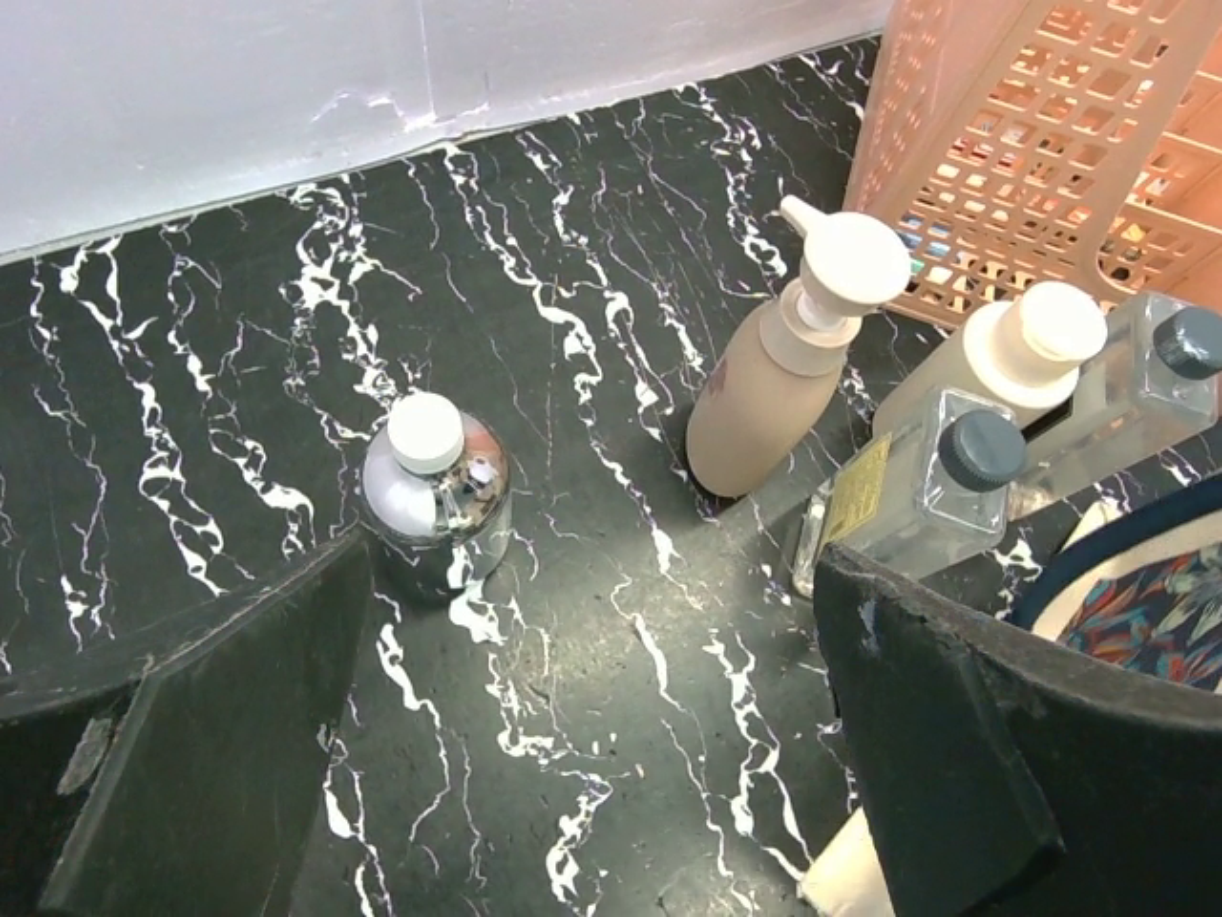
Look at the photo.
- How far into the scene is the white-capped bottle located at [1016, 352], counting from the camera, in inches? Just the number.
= 15.6
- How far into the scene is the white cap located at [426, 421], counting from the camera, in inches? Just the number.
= 12.4
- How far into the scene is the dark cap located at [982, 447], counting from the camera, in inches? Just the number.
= 12.8
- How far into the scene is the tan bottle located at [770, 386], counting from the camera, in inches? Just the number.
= 15.2
